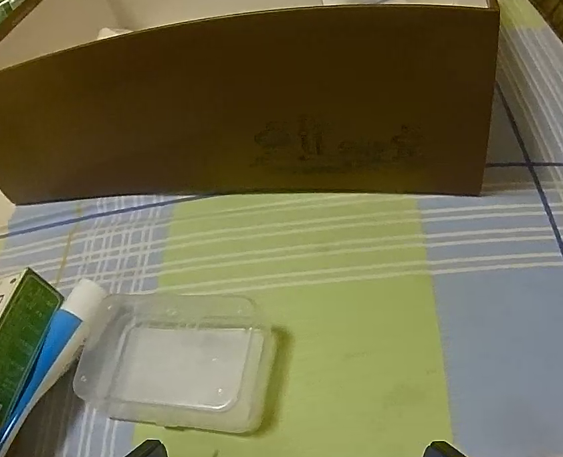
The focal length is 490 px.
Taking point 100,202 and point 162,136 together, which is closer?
point 162,136

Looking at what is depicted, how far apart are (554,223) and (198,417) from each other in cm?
21.5

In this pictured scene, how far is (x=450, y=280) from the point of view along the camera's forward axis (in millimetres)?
241

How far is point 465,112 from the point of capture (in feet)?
0.753

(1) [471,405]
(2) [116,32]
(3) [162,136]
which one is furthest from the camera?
(2) [116,32]

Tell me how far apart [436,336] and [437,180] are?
92 millimetres

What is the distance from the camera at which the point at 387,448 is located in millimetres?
192

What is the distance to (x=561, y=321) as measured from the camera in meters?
0.212

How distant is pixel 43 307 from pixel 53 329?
0.014m

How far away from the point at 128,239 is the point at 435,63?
0.684ft

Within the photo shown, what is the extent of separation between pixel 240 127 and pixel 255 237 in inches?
2.50

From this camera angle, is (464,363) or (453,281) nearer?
(464,363)

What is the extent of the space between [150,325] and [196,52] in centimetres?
14.4

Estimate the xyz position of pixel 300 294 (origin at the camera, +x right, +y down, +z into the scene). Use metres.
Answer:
(0.010, 0.034, 0.255)

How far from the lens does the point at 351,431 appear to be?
0.201 metres

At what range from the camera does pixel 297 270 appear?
0.265 metres

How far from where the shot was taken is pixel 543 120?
0.305 m

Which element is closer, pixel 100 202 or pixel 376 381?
pixel 376 381

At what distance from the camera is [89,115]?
27.7cm

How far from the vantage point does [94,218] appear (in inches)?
13.04

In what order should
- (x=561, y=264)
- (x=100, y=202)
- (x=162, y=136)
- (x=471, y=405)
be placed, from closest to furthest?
1. (x=471, y=405)
2. (x=561, y=264)
3. (x=162, y=136)
4. (x=100, y=202)

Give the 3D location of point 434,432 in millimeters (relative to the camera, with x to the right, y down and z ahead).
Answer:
(66, 85, 192)

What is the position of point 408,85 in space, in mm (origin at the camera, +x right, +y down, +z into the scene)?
(59, -69, 226)
